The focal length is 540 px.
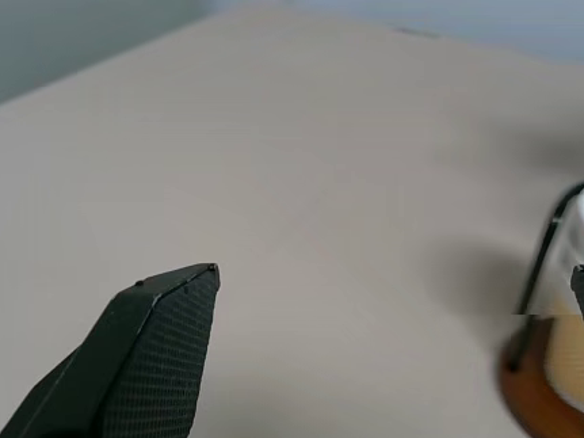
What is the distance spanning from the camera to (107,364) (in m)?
0.07

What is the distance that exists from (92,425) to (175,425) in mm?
24

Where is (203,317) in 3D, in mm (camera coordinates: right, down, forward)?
(-16, 18, 97)

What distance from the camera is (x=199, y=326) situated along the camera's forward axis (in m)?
0.09

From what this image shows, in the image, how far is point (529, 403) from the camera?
0.955 feet

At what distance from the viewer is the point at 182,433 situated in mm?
85

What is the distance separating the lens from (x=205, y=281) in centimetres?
9.8

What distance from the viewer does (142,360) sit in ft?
0.23

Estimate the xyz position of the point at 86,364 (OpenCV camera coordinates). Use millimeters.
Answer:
(-25, 18, 66)

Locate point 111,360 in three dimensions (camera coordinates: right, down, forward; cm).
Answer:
(-2.2, 1.7, 6.6)

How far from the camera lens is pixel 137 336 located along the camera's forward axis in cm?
6.9

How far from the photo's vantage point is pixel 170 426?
78 millimetres

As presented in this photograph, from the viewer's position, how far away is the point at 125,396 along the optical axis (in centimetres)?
6.5
